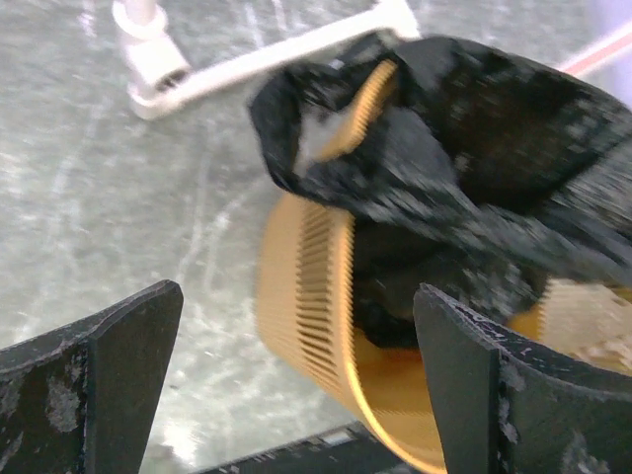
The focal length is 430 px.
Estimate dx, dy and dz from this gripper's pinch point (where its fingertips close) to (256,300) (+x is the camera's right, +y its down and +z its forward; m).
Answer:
(-0.061, 0.054, 0.335)

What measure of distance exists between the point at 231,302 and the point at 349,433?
8.21 inches

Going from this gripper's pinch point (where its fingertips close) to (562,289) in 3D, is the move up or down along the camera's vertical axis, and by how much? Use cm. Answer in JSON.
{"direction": "down", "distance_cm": 2.7}

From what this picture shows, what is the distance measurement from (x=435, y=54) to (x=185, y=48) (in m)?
0.36

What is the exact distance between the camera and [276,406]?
18.76 inches

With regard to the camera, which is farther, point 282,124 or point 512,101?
point 512,101

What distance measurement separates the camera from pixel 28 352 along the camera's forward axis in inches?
3.31

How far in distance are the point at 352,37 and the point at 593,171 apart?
37.3cm

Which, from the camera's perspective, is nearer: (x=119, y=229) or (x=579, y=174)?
(x=579, y=174)

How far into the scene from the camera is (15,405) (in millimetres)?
66

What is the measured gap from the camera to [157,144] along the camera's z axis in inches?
18.58

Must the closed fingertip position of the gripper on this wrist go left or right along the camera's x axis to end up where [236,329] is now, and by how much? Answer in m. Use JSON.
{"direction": "left", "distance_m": 0.081}

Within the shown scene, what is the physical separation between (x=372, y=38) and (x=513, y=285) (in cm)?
40.8

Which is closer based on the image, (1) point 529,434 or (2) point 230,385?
(1) point 529,434

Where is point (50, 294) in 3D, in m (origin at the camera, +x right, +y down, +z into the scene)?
(-0.262, 0.057, 0.415)

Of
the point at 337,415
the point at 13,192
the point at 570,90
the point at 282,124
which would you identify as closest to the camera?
the point at 282,124

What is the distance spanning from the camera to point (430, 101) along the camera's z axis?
246mm

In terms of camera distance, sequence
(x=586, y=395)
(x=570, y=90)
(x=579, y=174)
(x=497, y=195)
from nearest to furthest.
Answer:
(x=586, y=395) → (x=570, y=90) → (x=579, y=174) → (x=497, y=195)

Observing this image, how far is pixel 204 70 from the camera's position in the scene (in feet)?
1.60

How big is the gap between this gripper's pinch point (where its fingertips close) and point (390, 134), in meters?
0.08

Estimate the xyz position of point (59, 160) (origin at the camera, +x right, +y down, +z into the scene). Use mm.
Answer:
(-264, -79, 434)

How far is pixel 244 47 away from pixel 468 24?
369 mm

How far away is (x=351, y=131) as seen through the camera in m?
0.21

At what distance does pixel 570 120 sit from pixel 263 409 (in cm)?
40.1

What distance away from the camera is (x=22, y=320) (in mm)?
403

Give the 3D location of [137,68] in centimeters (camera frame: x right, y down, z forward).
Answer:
(-13.9, -13.1, 33.0)

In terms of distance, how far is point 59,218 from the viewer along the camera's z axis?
1.400 ft
